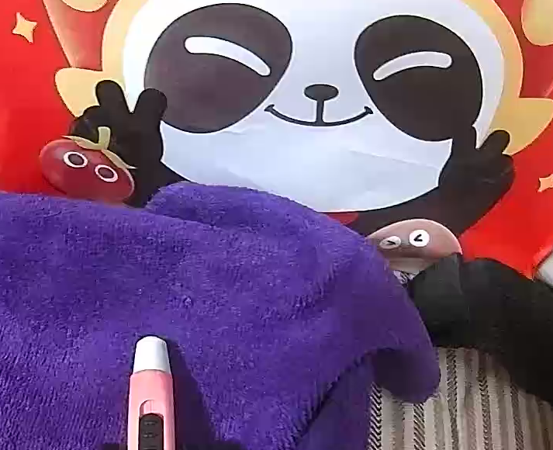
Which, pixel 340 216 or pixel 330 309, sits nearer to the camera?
pixel 330 309

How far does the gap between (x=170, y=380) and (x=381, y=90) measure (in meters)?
0.10

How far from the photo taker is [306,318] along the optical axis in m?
0.12

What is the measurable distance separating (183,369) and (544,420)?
0.14 m

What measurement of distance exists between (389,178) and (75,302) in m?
0.10

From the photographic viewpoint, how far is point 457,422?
0.15m

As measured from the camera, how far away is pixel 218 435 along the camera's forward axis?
0.12 metres

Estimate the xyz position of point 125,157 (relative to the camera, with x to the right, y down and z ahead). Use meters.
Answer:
(-0.045, -0.022, 0.142)

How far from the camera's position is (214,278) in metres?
0.13

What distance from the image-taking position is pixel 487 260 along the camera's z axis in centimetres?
16.2

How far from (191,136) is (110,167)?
0.03 meters

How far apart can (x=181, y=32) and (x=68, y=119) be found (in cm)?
4.6

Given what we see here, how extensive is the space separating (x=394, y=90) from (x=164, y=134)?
0.07m

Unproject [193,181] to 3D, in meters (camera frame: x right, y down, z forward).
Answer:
(-0.025, -0.014, 0.146)

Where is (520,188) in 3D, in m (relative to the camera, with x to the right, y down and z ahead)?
(0.086, -0.017, 0.151)

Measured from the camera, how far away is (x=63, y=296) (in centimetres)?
12.8

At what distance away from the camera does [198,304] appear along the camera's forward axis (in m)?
0.13

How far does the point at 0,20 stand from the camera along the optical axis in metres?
0.11

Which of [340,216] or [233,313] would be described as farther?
[340,216]

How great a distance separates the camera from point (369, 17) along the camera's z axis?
113 millimetres

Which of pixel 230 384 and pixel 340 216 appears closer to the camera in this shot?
pixel 230 384
